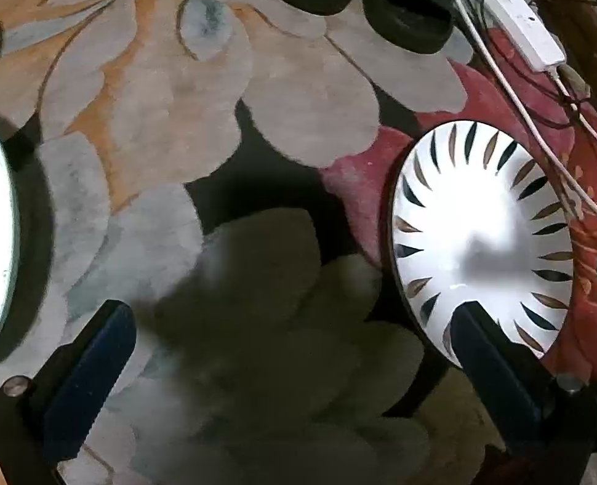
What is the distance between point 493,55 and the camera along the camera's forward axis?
14.02 inches

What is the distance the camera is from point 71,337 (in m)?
0.188

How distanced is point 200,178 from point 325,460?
7.75 inches

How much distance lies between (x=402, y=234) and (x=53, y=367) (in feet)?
0.717

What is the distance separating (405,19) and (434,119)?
0.369 feet

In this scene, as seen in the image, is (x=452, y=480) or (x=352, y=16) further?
(x=352, y=16)

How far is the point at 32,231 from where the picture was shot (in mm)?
191

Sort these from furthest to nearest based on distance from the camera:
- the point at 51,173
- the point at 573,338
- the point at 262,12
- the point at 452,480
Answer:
1. the point at 573,338
2. the point at 262,12
3. the point at 452,480
4. the point at 51,173

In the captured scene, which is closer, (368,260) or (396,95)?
(368,260)

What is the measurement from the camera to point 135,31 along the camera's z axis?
23.6cm

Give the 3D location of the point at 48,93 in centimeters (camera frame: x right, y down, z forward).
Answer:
(-17.6, -9.8, 20.8)

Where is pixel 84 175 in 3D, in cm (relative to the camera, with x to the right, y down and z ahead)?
(-13.4, -3.9, 20.8)

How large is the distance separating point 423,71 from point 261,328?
0.866ft

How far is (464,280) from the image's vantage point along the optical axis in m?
0.268

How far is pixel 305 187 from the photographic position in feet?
0.820

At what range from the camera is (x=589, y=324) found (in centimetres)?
30.7

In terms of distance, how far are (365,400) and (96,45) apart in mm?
314

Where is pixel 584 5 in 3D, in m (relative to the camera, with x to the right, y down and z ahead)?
(0.469, -0.362, 0.386)

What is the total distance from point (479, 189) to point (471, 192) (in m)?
0.011

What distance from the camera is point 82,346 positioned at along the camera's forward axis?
0.272ft

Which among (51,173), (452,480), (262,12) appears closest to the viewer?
(51,173)

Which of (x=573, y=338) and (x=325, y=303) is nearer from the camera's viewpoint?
(x=325, y=303)

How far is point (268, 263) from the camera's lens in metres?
0.232
